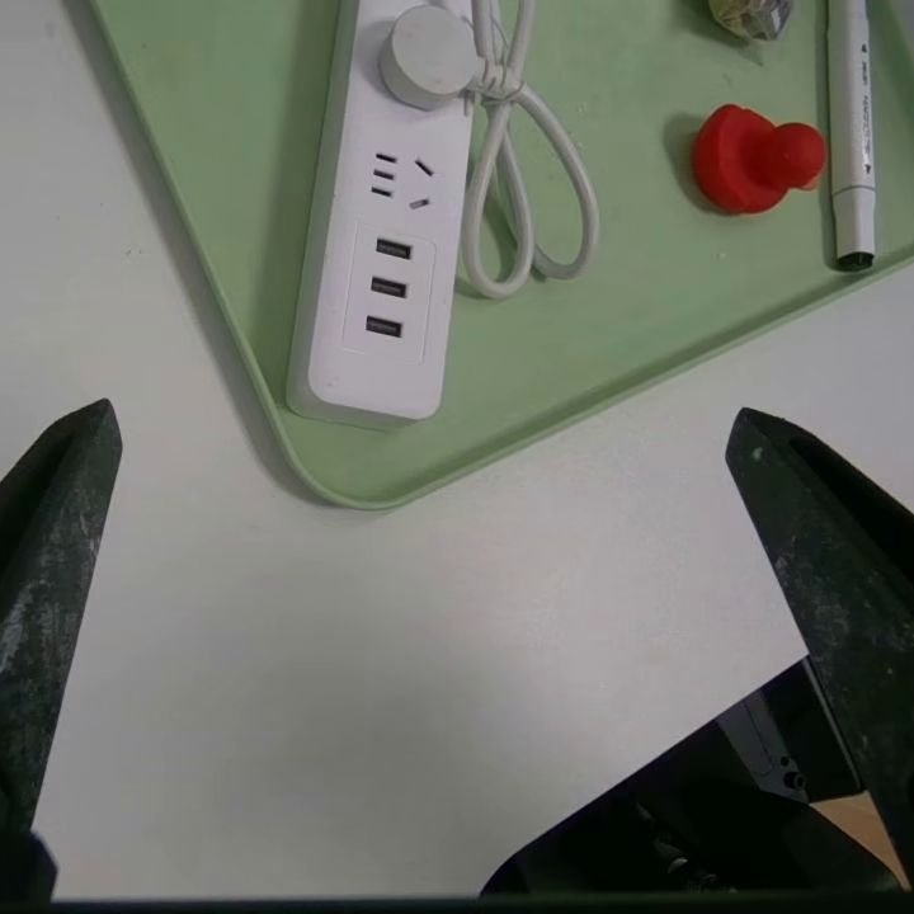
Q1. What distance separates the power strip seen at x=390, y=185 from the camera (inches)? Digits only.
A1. 11.1

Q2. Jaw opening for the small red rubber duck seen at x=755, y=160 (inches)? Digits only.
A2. 2.1

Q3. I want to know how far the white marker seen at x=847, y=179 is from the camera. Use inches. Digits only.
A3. 15.1

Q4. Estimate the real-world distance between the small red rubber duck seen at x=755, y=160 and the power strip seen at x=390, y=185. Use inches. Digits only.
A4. 6.8

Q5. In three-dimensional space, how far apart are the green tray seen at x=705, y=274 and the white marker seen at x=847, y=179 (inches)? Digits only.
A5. 3.7

